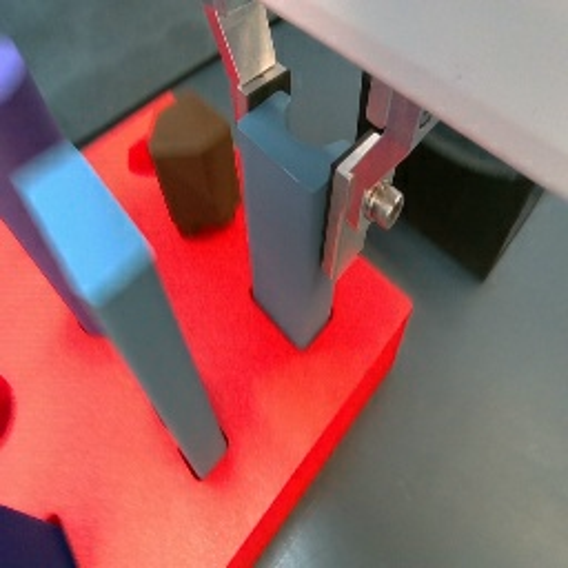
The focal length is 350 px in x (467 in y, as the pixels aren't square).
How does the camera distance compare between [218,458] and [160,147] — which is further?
[160,147]

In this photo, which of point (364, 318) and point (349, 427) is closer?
point (364, 318)

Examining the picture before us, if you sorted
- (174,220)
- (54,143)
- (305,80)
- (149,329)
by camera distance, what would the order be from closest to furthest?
(149,329) < (54,143) < (174,220) < (305,80)

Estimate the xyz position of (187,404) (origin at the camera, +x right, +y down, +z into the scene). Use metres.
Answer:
(-0.028, 0.028, 0.108)

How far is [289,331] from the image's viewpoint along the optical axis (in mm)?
169

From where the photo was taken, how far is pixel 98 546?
0.454 ft

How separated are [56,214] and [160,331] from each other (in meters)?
0.030

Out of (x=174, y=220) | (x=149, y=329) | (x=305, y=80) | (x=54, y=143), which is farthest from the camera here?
(x=305, y=80)

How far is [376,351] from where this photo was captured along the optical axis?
169 millimetres

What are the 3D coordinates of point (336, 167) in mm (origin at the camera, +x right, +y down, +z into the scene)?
(19, -28, 110)

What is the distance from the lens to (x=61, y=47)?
1.068ft

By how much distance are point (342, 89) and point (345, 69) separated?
0.029 meters

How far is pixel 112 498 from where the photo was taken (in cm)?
14.6

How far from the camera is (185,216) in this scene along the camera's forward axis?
192 millimetres

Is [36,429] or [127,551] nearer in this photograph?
[127,551]

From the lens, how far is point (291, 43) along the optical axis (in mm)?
404

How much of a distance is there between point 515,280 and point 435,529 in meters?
0.144

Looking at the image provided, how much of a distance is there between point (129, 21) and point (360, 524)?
1.289ft

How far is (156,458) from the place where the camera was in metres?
0.153

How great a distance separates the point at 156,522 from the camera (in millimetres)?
141

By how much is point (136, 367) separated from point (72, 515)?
0.098m

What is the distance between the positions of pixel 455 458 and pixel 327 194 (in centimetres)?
14.7

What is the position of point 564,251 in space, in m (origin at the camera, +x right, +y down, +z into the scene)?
(0.207, -0.019, 0.248)
